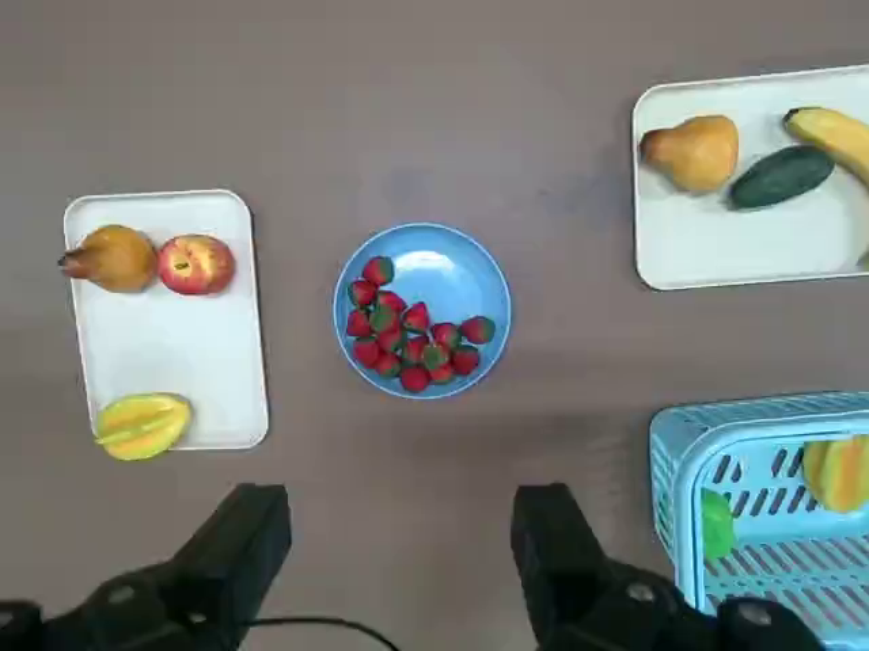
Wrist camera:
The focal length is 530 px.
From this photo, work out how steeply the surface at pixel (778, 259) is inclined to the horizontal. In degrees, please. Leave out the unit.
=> 0
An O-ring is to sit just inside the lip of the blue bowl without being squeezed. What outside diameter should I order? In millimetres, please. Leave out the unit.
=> 188
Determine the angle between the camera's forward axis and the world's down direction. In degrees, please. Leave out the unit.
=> 8
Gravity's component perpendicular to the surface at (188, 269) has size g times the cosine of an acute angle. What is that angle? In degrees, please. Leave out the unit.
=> 7
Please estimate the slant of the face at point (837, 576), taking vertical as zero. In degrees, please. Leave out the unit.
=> 6
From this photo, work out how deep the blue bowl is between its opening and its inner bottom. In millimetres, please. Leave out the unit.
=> 22
